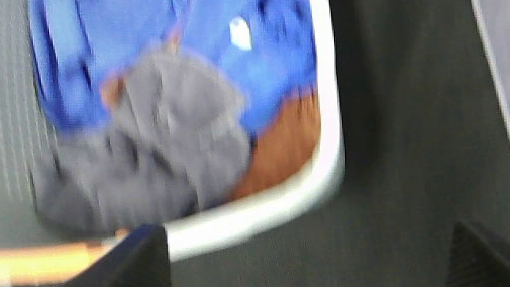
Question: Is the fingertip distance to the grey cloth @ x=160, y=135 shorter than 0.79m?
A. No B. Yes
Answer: B

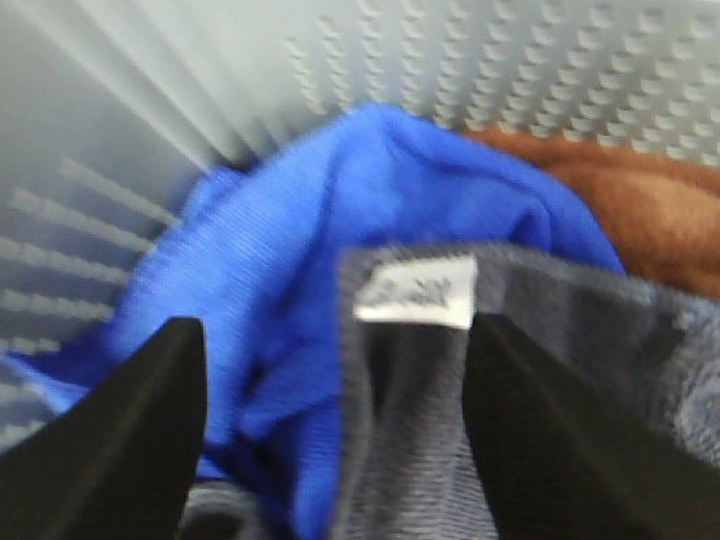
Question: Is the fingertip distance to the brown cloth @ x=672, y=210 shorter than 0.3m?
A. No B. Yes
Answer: B

